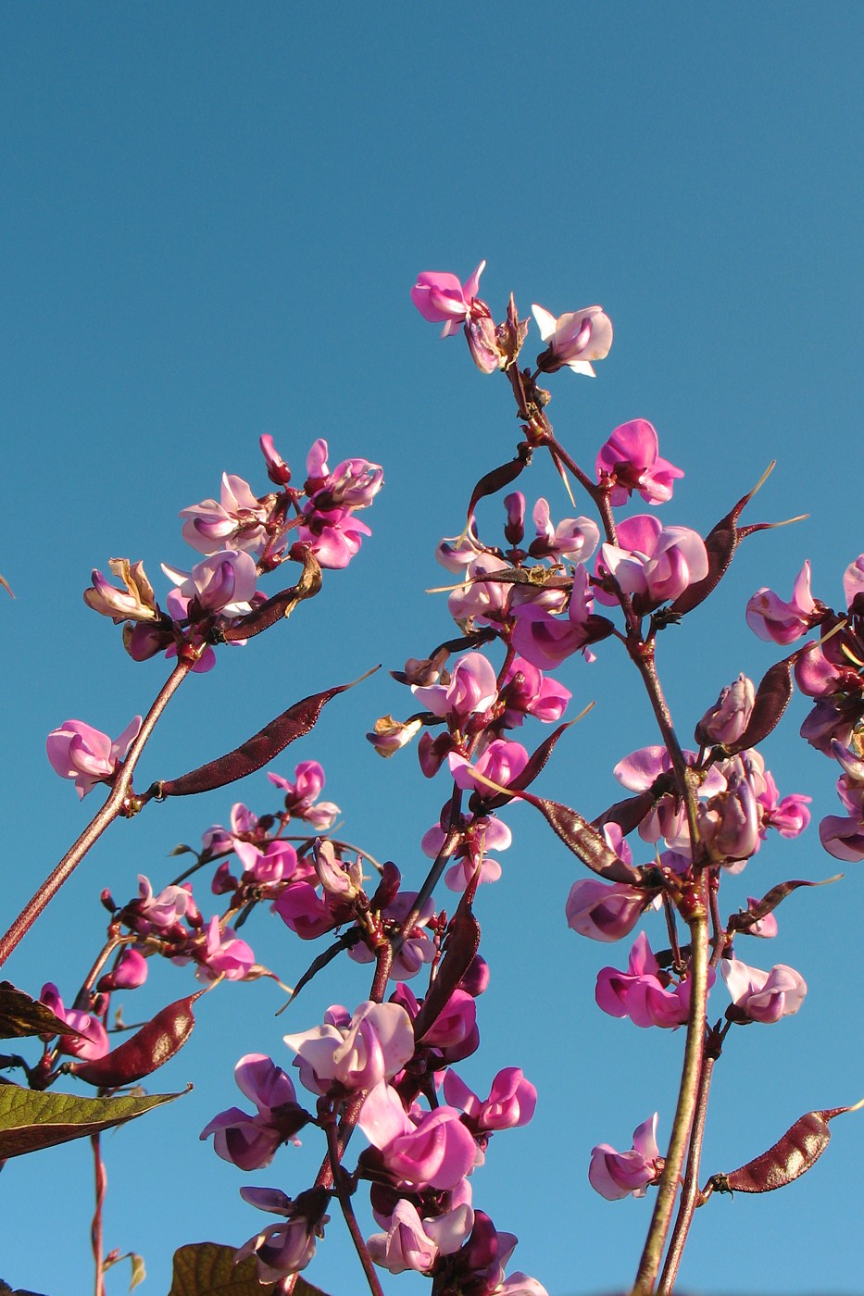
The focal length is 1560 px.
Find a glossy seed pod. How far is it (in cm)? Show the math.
Pixel: (142, 1047)
Opposite edges: (88, 1084), (206, 991)
Span in the image = √((206 − 88)² + (1084 − 991)²) = 150 px
Physical span ≈ 3.1 cm
Distance from the camera = focal length × physical span ÷ span in the image = 1560 × 3.1 ÷ 150 = 32.2 cm
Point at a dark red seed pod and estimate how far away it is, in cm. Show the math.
Pixel: (252, 749)
Opposite edges: (158, 799), (376, 669)
Span in the image = √((376 − 158)² + (799 − 669)²) = 254 px
Physical span ≈ 6.0 cm
Distance from the camera = focal length × physical span ÷ span in the image = 1560 × 6.0 ÷ 254 = 36.9 cm
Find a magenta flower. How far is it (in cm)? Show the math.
Pixel: (355, 1049)
Opposite edges: (300, 1069), (413, 1028)
Span in the image = √((413 − 300)² + (1069 − 1028)²) = 120 px
Physical span ≈ 2.2 cm
Distance from the camera = focal length × physical span ÷ span in the image = 1560 × 2.2 ÷ 120 = 28.6 cm
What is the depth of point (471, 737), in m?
0.37
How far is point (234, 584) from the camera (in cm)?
40.5
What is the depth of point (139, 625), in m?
0.41
